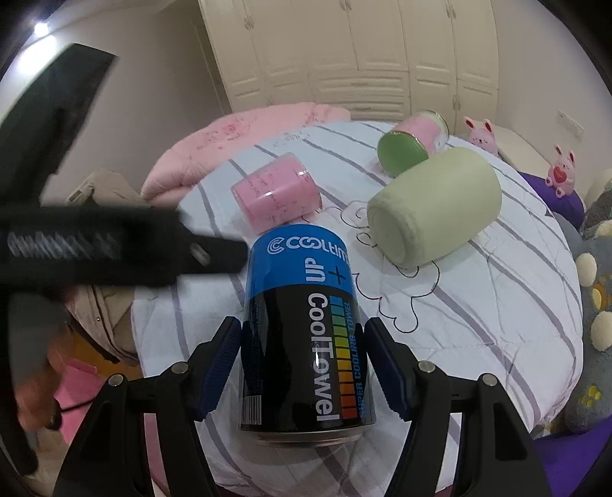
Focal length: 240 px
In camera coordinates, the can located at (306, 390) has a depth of 8.0 cm.
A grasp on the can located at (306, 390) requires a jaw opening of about 5.7 cm.
